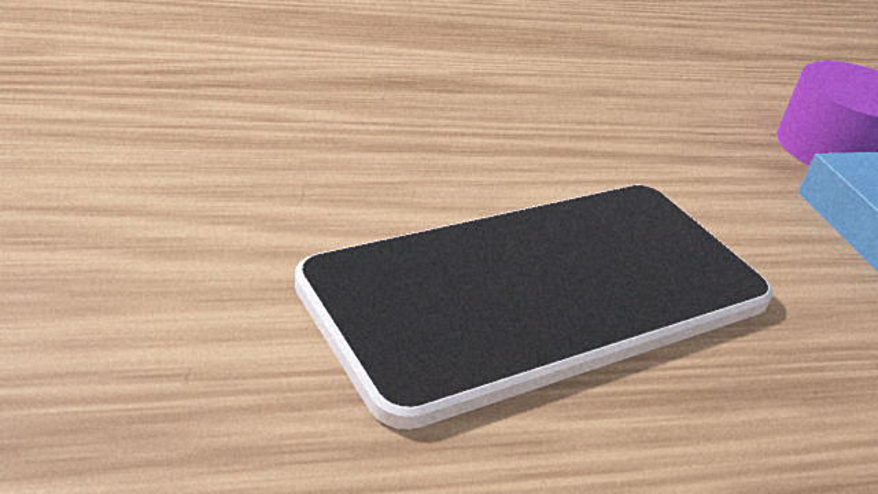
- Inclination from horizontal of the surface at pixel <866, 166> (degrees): 0
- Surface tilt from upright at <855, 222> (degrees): 0
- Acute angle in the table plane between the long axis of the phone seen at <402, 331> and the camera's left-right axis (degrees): 29
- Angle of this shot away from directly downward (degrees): 53
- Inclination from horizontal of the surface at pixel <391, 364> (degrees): 0
